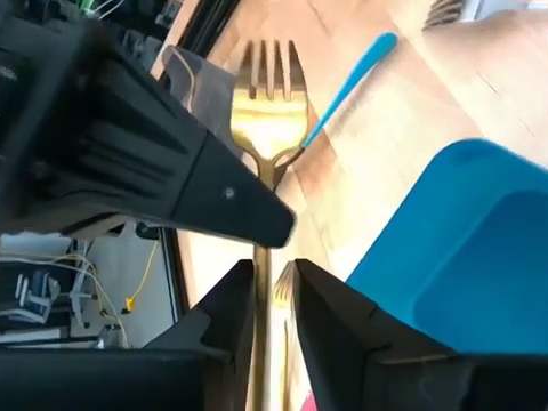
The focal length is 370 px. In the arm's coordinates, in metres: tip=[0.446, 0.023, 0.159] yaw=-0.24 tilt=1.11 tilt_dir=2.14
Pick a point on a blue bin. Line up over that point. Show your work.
Blue bin: at (478, 267)
Spot straight below the gripper: (510, 298)
Offset right in the image ≈ -0.012 m
Offset up in the image ≈ 0.019 m
Image right, in the arm's axes = (cos(yaw), sin(yaw)) = (cos(-0.24), sin(-0.24)) = (0.971, -0.238)
Image up, in the arm's axes = (-sin(yaw), cos(yaw)) = (0.238, 0.971)
Move = offset right * image right + offset up * image up = -0.012 * (0.971, -0.238) + 0.019 * (0.238, 0.971) = (-0.007, 0.021) m
New position = tip + move = (0.446, 0.023) + (-0.007, 0.021) = (0.439, 0.044) m
Length of the move = sqrt((-0.007)^2 + 0.021^2) = 0.022 m
Lined up before moving (within 0.02 m)? 0.022 >= 0.02, so no
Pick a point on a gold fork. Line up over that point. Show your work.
Gold fork: at (268, 103)
Spot straight below the gripper: (510, 298)
Offset right in the image ≈ 0.005 m (measured in the arm's xy plane; from this camera angle, the point appears left of the landing spot)
Offset up in the image ≈ 0.055 m
Image right, in the arm's axes = (cos(yaw), sin(yaw)) = (cos(-0.24), sin(-0.24)) = (0.971, -0.238)
Image up, in the arm's axes = (-sin(yaw), cos(yaw)) = (0.238, 0.971)
Move = offset right * image right + offset up * image up = 0.005 * (0.971, -0.238) + 0.055 * (0.238, 0.971) = (0.018, 0.052) m
New position = tip + move = (0.446, 0.023) + (0.018, 0.052) = (0.464, 0.075) m
Length of the move = sqrt(0.018^2 + 0.052^2) = 0.055 m
Lined up before moving (within 0.02 m)? 0.055 >= 0.02, so no
